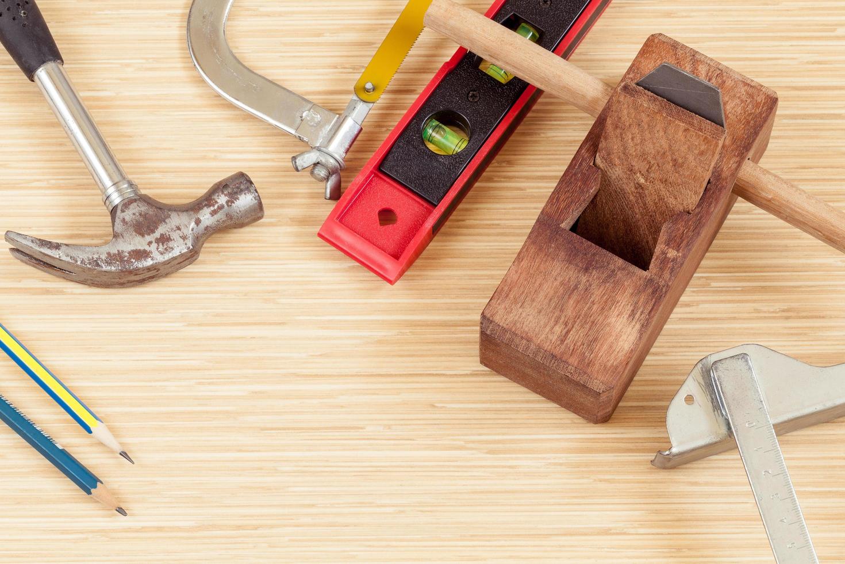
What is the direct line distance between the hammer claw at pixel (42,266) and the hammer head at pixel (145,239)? 0.053 metres
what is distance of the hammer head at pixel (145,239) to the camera 0.623 metres
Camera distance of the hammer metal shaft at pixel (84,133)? 0.637 metres
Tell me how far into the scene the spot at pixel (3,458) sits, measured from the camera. 0.620 metres
